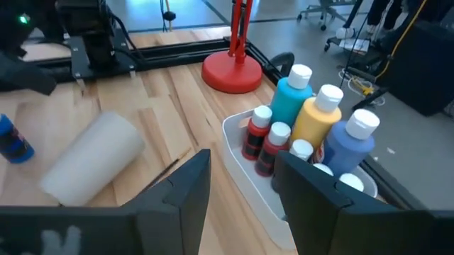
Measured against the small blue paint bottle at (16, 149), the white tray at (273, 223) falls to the right in the image.
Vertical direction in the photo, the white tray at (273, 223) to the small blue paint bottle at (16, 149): up.
